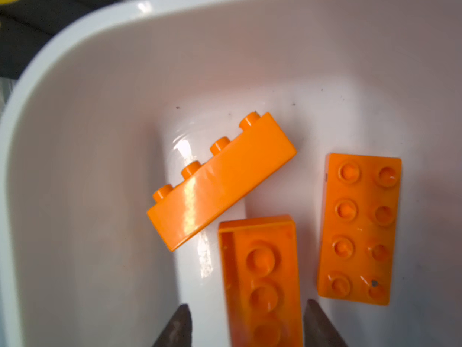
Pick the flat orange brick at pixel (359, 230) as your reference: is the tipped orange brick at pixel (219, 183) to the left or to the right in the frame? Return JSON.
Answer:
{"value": "left"}
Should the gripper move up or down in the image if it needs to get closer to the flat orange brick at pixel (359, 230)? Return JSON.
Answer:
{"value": "up"}
